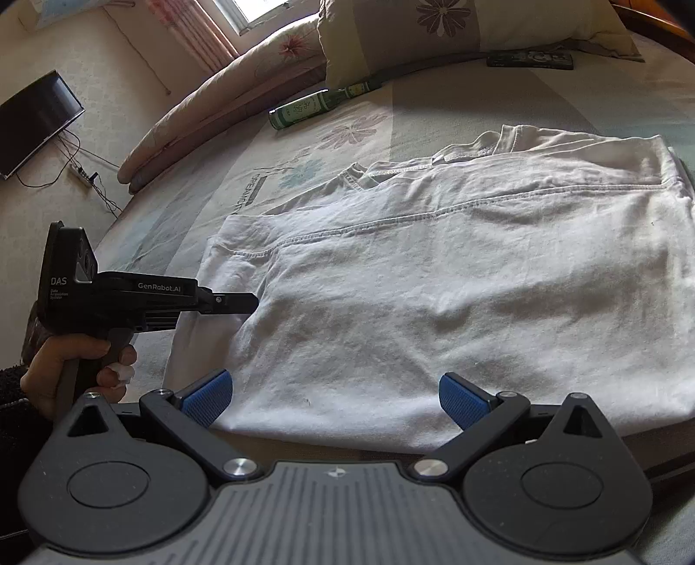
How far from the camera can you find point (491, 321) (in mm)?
173

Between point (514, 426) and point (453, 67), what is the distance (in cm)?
63.6

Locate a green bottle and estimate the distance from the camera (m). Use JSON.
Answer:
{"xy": [308, 108], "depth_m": 0.578}

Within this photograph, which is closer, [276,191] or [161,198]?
[276,191]

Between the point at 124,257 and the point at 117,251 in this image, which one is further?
the point at 117,251

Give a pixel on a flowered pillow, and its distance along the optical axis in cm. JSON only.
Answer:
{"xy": [434, 34], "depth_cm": 43.2}

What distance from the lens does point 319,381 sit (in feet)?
0.693

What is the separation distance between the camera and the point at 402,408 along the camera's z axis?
0.173 meters

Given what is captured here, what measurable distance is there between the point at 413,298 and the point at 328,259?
0.087m

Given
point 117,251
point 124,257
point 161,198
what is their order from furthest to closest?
point 161,198, point 117,251, point 124,257

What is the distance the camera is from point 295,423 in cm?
19.7

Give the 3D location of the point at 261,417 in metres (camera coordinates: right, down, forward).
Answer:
(-0.052, 0.083, 0.212)

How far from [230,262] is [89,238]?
180.3 centimetres

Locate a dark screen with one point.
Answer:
(34, 117)

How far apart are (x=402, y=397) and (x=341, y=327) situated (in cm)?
6.8

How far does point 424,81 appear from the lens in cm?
46.7

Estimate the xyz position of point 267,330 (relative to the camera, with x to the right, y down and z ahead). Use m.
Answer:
(-0.055, 0.025, 0.254)

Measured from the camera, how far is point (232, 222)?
1.261 feet

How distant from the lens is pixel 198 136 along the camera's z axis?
3.259 feet

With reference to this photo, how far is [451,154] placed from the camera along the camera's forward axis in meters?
0.284
